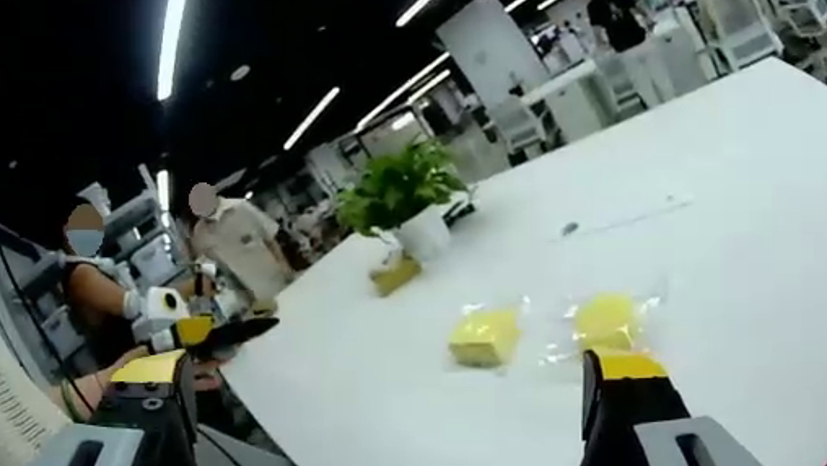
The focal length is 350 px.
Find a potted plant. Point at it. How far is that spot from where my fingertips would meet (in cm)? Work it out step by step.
Where the fingertips would meet: at (415, 346), depth ≈ 12.8 cm
Potted plant: at (396, 194), depth ≈ 87.7 cm
Forward = object depth - fingertip depth = 87.7 - 12.8 = 74.9 cm
Right of the fingertips ≈ 1.3 cm
Down from the fingertips ≈ -8.5 cm
Distance = √(forward² + right² + down²) = √(74.9² + 1.3² + (-8.5)²) = 75.4 cm
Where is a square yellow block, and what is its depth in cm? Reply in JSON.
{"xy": [484, 341], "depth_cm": 42.0}
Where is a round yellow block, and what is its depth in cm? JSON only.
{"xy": [606, 318], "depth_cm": 30.7}
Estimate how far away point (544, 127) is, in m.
3.25
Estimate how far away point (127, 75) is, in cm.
221.7
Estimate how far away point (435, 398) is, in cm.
42.5
